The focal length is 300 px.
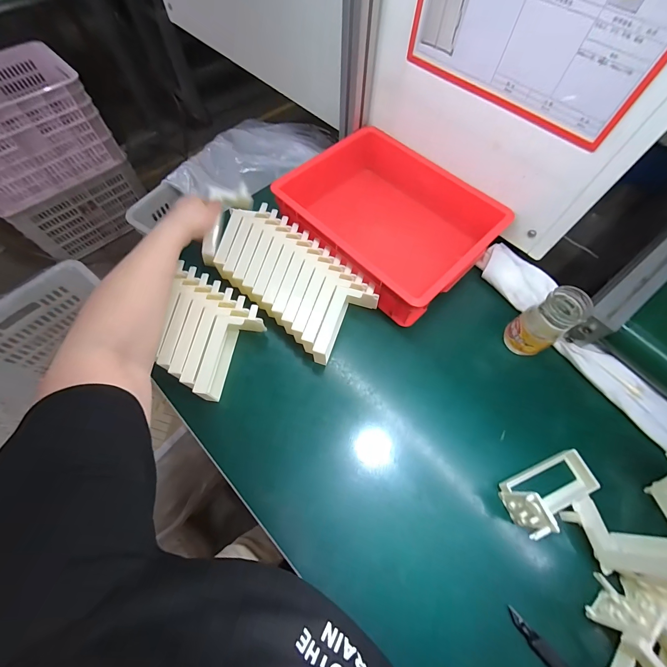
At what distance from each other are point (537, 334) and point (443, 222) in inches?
10.43

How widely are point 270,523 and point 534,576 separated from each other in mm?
338

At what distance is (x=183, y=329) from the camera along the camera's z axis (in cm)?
45.1

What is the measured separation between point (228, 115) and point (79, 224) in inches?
44.09

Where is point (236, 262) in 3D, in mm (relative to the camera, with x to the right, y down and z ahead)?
(-161, -119, 506)

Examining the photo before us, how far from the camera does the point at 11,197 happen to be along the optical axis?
116.9 centimetres

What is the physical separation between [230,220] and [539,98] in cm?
48.5

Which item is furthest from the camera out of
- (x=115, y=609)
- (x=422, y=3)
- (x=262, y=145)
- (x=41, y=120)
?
(x=41, y=120)

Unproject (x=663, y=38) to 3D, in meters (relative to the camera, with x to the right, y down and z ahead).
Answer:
(0.323, -0.289, 0.298)

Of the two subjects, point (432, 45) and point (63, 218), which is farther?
point (63, 218)

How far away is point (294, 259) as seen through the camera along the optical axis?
1.669ft

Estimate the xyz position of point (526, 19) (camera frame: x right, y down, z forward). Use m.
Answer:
(0.229, -0.372, 0.360)

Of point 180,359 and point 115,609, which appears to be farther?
point 180,359

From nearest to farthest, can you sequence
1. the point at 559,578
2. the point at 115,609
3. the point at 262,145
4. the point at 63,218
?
the point at 115,609 → the point at 559,578 → the point at 262,145 → the point at 63,218

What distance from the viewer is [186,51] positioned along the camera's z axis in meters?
1.587

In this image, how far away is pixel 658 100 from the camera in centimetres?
32.6

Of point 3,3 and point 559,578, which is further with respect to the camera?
point 3,3

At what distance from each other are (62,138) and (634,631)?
1884 mm

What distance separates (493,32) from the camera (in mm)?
388

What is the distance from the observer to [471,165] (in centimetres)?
52.9

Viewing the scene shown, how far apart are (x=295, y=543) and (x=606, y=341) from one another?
53.7cm

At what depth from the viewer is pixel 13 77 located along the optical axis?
119.7cm

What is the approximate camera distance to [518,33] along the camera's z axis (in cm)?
37.2
